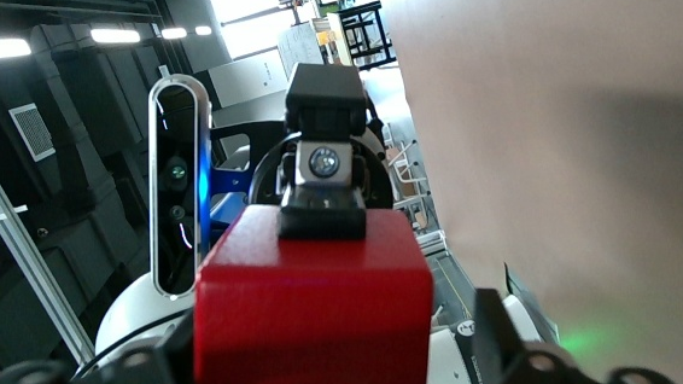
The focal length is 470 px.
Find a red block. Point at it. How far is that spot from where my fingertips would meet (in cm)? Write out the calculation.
Where the fingertips would meet: at (357, 303), depth ≈ 16.4 cm
Red block: at (314, 327), depth ≈ 11.3 cm
Ahead = object depth - fingertip depth = 11.3 - 16.4 = -5.1 cm
Right of the fingertips ≈ -0.7 cm
Down from the fingertips ≈ -1.3 cm
Total distance = √(ahead² + right² + down²) = √((-5.1)² + (-0.7)² + (-1.3)²) = 5.3 cm
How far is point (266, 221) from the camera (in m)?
0.141
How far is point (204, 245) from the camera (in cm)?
29.9
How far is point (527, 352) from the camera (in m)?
0.115
